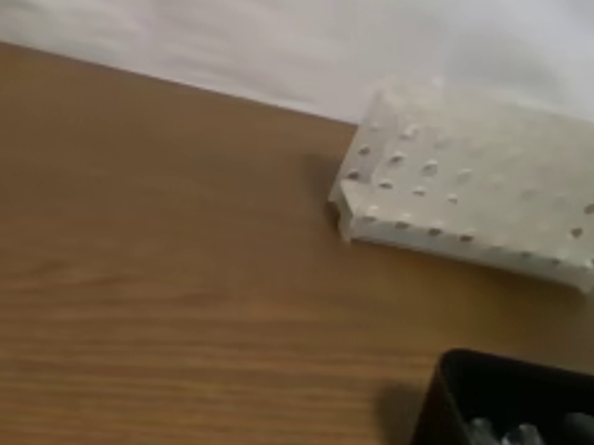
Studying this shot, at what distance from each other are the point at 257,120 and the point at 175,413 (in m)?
0.321

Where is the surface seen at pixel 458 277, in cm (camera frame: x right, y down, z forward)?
(9.7, 3.3, 53.2)

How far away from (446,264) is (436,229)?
0.026 m

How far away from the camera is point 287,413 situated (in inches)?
14.72

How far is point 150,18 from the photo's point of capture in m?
0.602

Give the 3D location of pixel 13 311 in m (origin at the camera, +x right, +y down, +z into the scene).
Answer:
(-0.130, 0.042, 0.358)

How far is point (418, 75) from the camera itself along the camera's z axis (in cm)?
67.2

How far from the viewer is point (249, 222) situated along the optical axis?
496 mm

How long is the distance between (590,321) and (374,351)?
17.9 centimetres

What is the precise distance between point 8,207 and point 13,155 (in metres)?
0.056

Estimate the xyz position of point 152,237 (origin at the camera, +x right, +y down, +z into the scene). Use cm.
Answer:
(-8.1, 0.8, 44.6)

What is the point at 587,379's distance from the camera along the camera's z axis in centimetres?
40.7

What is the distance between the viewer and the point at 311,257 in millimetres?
490

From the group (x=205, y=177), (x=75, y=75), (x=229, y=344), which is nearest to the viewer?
(x=229, y=344)

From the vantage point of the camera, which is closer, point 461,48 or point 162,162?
point 162,162

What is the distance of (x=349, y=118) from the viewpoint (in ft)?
2.239

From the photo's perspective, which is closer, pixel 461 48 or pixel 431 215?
pixel 431 215

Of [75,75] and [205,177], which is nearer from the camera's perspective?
[205,177]

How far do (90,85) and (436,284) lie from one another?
276 millimetres

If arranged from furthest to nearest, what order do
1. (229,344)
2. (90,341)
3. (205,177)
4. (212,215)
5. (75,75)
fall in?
(75,75)
(205,177)
(212,215)
(229,344)
(90,341)

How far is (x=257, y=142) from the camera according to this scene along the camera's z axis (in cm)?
59.4

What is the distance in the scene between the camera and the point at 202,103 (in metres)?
0.616

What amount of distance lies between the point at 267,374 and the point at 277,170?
0.682 feet
